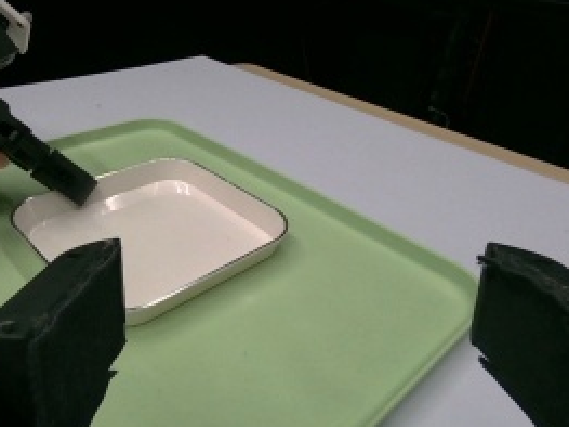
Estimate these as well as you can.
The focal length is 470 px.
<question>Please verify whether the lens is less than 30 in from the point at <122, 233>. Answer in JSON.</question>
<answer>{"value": true}</answer>
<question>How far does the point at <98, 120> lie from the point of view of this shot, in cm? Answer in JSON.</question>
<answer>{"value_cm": 51.8}</answer>
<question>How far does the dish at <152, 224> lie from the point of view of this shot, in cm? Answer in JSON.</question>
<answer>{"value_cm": 34.5}</answer>
